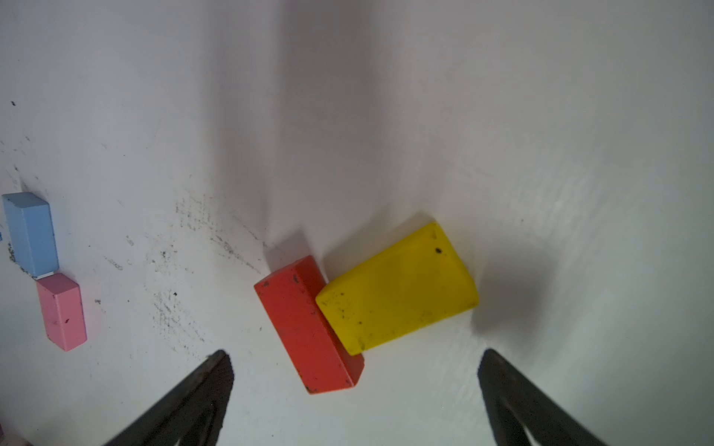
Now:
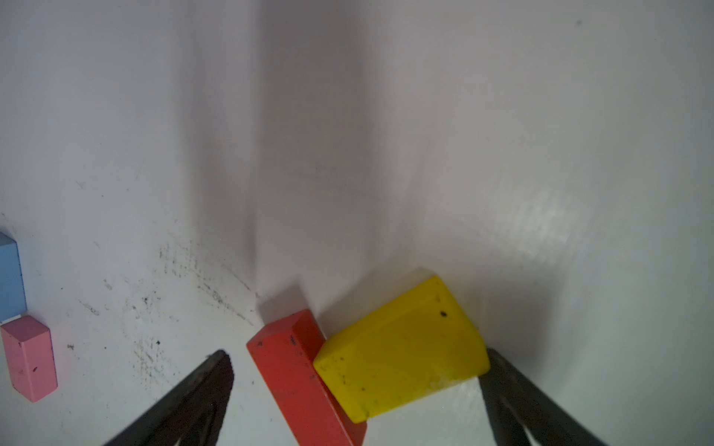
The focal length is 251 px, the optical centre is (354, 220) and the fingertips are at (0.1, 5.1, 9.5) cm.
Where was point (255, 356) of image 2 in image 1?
[262, 296]
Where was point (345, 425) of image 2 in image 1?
[343, 357]
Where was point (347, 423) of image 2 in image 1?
[344, 356]
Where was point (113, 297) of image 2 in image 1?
[135, 252]
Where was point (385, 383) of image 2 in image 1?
[381, 317]
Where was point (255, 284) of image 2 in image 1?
[263, 234]
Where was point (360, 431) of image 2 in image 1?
[357, 366]
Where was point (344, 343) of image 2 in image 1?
[345, 279]
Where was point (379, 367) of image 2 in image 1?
[375, 301]
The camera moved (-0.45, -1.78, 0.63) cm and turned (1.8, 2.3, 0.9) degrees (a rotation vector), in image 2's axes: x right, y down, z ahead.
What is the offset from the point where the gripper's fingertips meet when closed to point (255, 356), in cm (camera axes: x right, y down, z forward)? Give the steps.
Match in image 1: (262, 296)
Lens distortion: small
Without the rotation = (262, 296) rotated by (-1.8, -2.3, -0.9) degrees = (251, 308)
Shift in y = 308 - 356 = -48 px
Pixels from centre = 308 - 220 = 88 px
Depth = (focal length * move down - pixels from centre * move ahead) / shift = (251 * (-1.78) - 88 * 0.63) / (-48) = (-446.78 - 55.44) / (-48) = -502.22 / (-48) = 10.5 cm
Right of the camera ~ -4.2 cm
Down from the camera ~ 5.3 cm
From the fingertips = (right, down, depth) - fingertips = (-4.2, 5.3, 10.5) - (0.1, 5.1, 9.5) = (-4.3, 0.2, 1.0) cm
If I closed now, would that point be between the fingertips? maybe
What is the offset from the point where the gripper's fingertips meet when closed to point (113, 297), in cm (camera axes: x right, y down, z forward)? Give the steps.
Match in image 1: (135, 252)
Lens distortion: small, but non-square pixels can throw off triangulation
Depth ~ 16.4 cm
Right of the camera ~ -15.8 cm
Down from the camera ~ 4.7 cm
From the fingertips = (right, down, depth) - fingertips = (-15.8, 4.7, 16.4) - (0.1, 5.1, 9.5) = (-15.9, -0.4, 6.9) cm
If I closed now, would that point be between the fingertips? no
